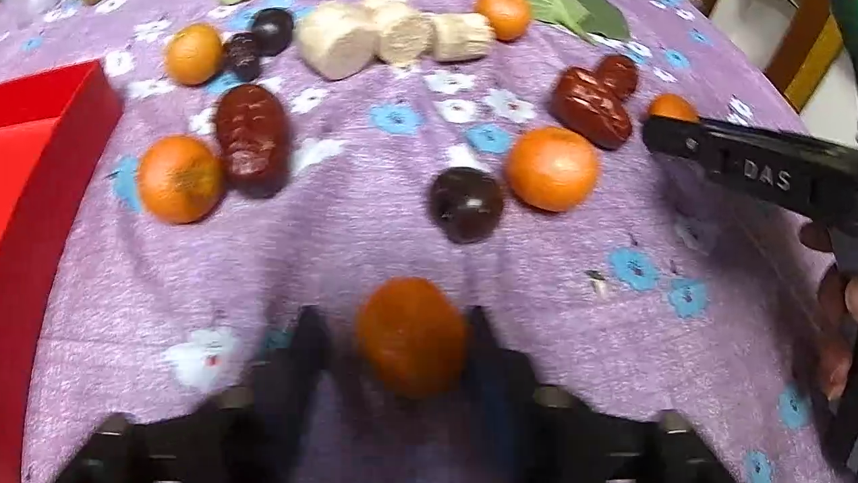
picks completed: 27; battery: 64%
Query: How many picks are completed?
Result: 27 picks are completed.
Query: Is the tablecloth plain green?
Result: No, the tablecloth is purple with a blue and white flower pattern.
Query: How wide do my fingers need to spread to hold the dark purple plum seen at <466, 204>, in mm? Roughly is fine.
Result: I'd put it at 27 mm.
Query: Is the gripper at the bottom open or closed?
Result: The gripper is open, with its two jaws apart on either side of an orange fruit.
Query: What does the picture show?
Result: A gripper reaches toward an orange fruit on a flowered cloth, with other orange fruits, dark round fruits, wrinkled red dates and pale cut pieces around it, a red box on the left and a second black tool on the right.
